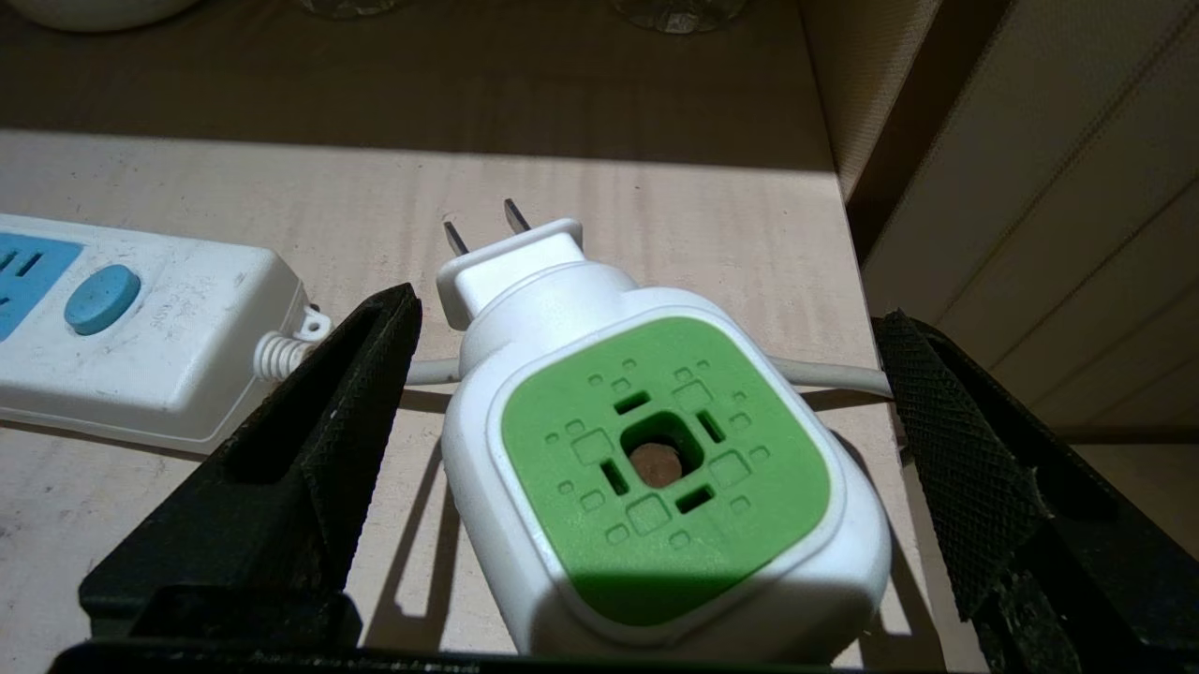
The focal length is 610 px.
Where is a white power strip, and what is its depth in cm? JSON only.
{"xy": [160, 326], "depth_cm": 14.9}
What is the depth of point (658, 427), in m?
0.080
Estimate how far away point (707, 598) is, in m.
0.066
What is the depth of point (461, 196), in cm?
21.9
